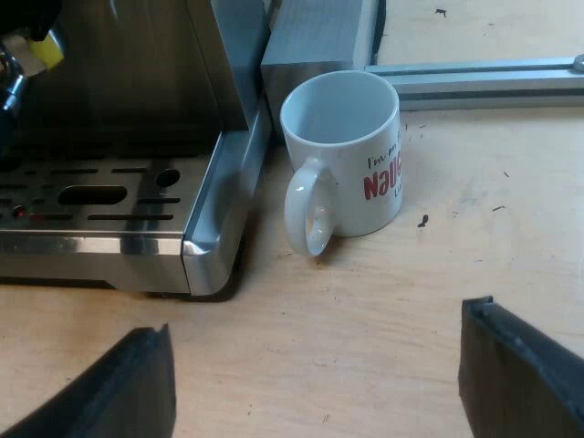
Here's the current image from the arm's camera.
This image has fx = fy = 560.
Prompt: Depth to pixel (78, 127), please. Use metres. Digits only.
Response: 0.48

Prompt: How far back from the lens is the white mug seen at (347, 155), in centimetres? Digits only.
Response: 36

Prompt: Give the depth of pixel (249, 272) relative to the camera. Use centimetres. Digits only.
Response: 42

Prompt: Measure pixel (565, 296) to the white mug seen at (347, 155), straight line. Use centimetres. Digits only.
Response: 17

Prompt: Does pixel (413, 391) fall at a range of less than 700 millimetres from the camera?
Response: yes

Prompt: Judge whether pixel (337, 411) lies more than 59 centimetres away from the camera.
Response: no

